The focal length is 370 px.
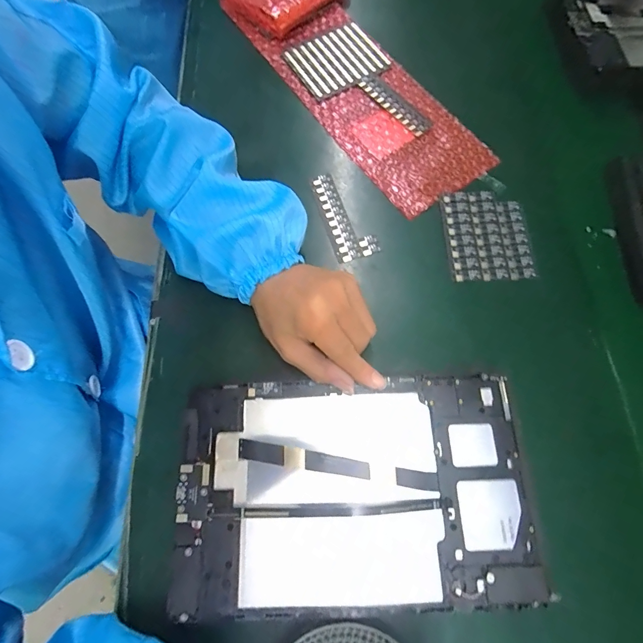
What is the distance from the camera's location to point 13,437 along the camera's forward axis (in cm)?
22.7

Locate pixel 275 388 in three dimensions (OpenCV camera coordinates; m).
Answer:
(-0.035, 0.051, 0.280)

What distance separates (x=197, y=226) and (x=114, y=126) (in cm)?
10.6

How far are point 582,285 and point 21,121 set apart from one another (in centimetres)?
45.1

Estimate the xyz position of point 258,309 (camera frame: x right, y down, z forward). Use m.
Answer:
(-0.049, -0.010, 0.287)

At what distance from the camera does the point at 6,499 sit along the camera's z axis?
232 millimetres

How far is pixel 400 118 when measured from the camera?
1.278 ft

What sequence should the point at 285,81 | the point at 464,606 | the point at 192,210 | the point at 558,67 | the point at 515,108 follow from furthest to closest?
the point at 515,108
the point at 558,67
the point at 285,81
the point at 192,210
the point at 464,606

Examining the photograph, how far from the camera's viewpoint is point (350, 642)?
24.3 cm

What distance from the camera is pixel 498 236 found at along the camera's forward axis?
34.2 centimetres

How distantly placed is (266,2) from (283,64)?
0.087 meters

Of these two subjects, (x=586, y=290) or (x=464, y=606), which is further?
(x=586, y=290)

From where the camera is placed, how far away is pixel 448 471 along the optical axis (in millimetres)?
257

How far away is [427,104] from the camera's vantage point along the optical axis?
395mm

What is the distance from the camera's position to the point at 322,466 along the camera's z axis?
10.30 inches

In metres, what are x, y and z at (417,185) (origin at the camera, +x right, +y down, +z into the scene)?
(0.093, -0.132, 0.360)

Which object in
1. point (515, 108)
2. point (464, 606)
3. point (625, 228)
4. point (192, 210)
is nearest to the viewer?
point (464, 606)

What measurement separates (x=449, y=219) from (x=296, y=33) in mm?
299

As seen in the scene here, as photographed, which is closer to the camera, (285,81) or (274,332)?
(274,332)

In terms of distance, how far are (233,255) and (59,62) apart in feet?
0.560

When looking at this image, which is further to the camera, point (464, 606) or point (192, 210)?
point (192, 210)

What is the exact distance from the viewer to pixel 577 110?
51.3 cm

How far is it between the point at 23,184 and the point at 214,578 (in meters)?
0.271
